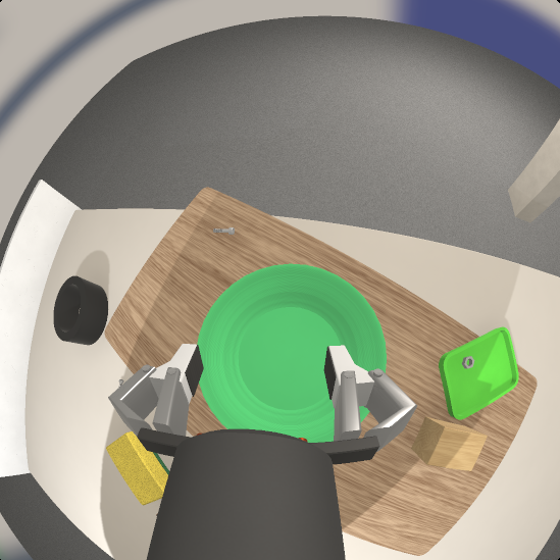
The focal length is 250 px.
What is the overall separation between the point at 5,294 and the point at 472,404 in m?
0.794

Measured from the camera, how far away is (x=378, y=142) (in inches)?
42.17

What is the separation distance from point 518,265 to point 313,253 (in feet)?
0.983

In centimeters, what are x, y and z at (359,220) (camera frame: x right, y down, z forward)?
(32.6, -24.2, 95.0)

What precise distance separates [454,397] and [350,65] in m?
2.246

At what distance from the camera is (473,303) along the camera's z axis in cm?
22.9

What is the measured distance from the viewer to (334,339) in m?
0.246

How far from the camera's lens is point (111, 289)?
326 millimetres

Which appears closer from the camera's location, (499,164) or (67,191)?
(499,164)

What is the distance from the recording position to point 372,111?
45.63 inches

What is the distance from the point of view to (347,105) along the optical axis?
3.957ft

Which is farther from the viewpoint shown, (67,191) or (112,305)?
(67,191)

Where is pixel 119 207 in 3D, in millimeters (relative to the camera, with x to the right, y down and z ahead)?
(-1004, -455, 1266)

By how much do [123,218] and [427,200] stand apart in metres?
1.124

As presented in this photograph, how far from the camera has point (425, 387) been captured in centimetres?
21.4

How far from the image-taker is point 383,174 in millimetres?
1003

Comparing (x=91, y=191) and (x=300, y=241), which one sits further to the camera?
(x=91, y=191)

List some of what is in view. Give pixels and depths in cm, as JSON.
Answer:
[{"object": "block", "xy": [448, 445], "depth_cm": 15.0}, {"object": "sponge", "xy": [139, 467], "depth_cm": 20.3}, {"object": "bolt", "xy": [228, 231], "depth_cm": 30.4}, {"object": "plate", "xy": [284, 349], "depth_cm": 25.2}, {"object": "nut", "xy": [465, 362], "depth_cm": 20.4}, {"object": "tray", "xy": [481, 376], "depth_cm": 19.9}]
